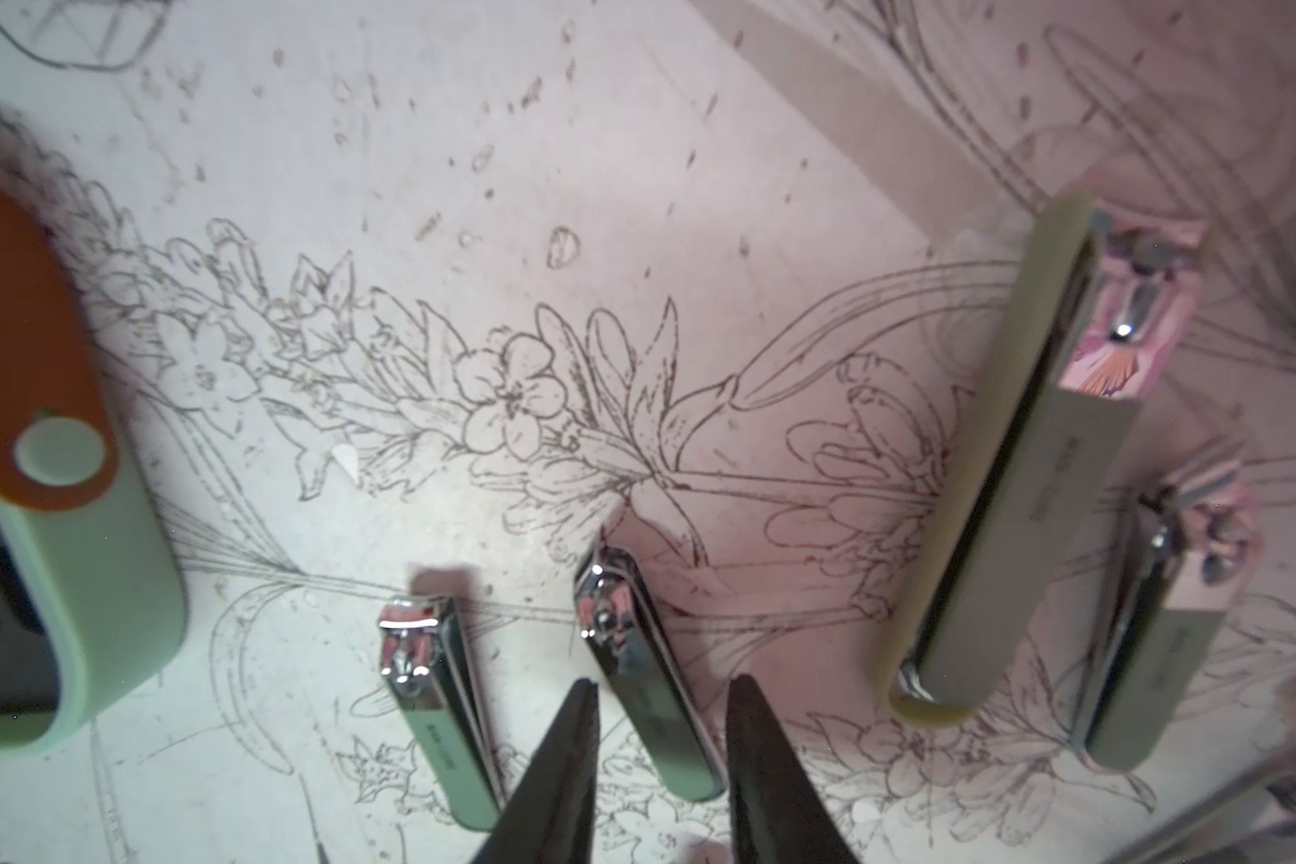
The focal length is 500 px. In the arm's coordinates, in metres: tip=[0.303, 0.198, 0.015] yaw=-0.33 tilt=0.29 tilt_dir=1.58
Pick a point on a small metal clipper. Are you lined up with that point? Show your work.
Small metal clipper: pixel (633, 659)
Going straight down, the gripper lands at: (665, 708)
Error right in the image: about -0.005 m
Error up in the image: about 0.012 m
Image right, in the arm's axes = (cos(yaw), sin(yaw)) = (cos(-0.33), sin(-0.33)) = (0.946, -0.324)
Image up, in the arm's axes = (-sin(yaw), cos(yaw)) = (0.324, 0.946)
Move = error right * image right + error up * image up = -0.005 * (0.946, -0.324) + 0.012 * (0.324, 0.946) = (-0.001, 0.013) m
New position = tip + move = (0.303, 0.198) + (-0.001, 0.013) = (0.302, 0.211) m
Distance to move = sqrt((-0.001)^2 + 0.013^2) = 0.013 m
Lined up (within 0.02 m)? 0.013 < 0.02, so yes
